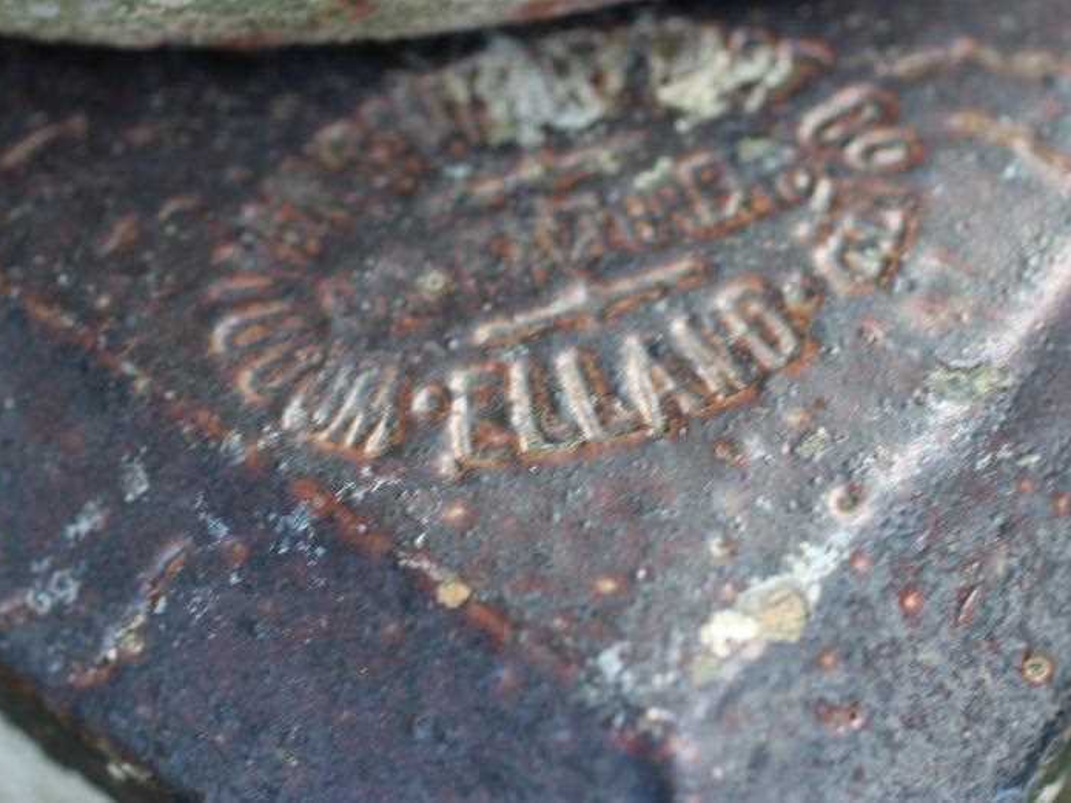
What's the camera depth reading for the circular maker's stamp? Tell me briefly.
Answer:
Around 10.2 inches.
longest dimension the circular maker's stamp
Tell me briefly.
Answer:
Maybe 2.5 inches.
